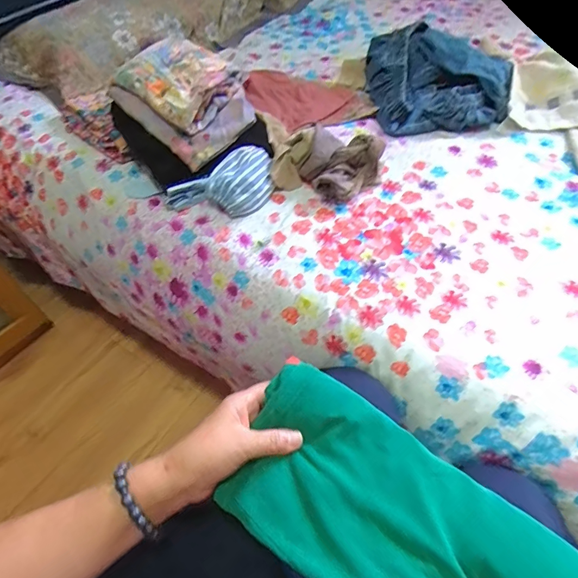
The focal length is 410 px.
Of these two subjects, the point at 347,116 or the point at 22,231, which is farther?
the point at 22,231

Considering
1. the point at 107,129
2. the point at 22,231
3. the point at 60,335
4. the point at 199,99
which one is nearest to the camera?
the point at 199,99

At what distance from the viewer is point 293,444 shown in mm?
368

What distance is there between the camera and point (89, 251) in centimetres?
79.9

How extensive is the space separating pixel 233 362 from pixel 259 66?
2.176 ft

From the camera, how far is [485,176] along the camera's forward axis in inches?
26.89

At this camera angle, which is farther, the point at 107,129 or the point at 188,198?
the point at 107,129

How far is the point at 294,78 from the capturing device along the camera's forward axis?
0.872 meters

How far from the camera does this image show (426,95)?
78.0 centimetres

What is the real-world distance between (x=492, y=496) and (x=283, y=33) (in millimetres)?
1089

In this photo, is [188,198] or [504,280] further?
[188,198]

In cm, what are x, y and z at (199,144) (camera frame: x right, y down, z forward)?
(-15.1, -24.4, 69.3)

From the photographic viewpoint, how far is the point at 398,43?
2.749 ft

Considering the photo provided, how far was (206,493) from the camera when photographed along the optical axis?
14.16 inches

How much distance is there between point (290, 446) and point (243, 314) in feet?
1.013

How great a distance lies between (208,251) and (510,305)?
1.497 ft

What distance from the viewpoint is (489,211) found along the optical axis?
64.5 centimetres

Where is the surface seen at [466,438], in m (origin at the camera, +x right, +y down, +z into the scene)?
(0.220, 0.185, 0.500)

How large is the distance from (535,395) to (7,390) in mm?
1174

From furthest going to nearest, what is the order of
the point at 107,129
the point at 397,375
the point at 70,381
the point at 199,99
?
the point at 70,381, the point at 107,129, the point at 199,99, the point at 397,375

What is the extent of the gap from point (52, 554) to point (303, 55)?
1.017 meters

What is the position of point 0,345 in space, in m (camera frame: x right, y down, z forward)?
(-0.741, 0.145, 1.054)

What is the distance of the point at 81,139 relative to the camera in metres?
0.815
